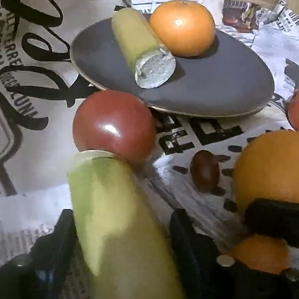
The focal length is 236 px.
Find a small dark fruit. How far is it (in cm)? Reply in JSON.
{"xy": [203, 168], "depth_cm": 13.2}
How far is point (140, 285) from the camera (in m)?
0.073
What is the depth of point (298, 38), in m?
0.318
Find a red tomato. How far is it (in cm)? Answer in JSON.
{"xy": [114, 125], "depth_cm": 11.8}
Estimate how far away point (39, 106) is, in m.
0.175
